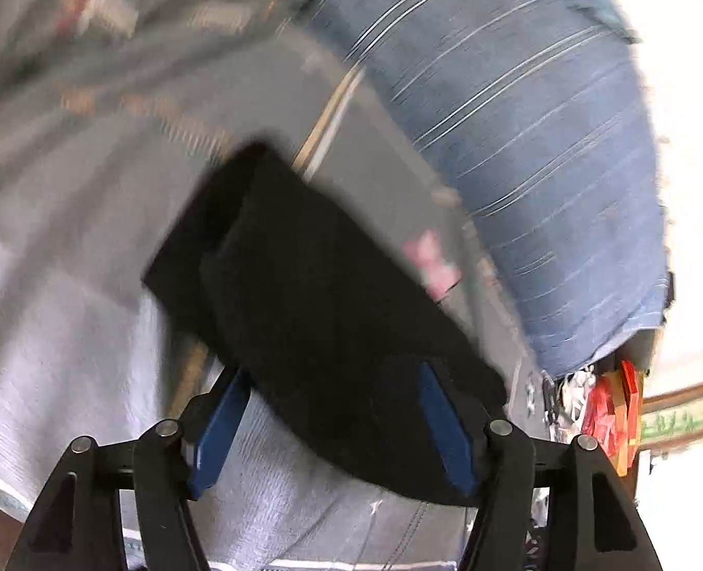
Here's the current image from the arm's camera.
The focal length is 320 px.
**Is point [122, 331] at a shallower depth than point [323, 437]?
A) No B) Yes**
B

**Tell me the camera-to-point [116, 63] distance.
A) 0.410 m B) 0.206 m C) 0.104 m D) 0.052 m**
C

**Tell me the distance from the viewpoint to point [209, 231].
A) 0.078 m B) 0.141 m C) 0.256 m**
B

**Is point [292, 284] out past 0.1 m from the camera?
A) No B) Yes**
B

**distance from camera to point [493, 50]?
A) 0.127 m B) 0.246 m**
B

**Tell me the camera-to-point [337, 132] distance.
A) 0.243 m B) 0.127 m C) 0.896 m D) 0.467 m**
A

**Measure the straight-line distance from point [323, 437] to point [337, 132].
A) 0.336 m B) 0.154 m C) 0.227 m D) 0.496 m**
C

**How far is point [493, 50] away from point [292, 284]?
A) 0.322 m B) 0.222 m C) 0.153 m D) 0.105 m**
A

